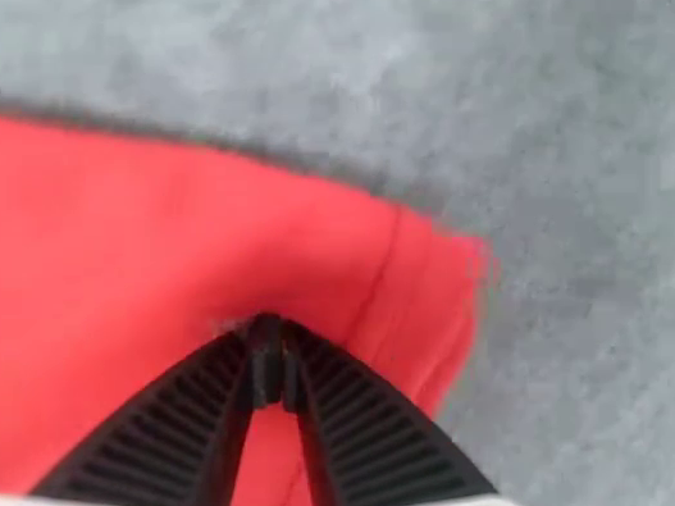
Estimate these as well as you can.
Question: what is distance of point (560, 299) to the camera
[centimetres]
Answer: It's about 13 cm away.

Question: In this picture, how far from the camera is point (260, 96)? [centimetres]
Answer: 11 cm.

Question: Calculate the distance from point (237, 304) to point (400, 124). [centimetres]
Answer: Somewhere around 5 cm.

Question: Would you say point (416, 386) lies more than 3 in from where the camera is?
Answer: Yes.

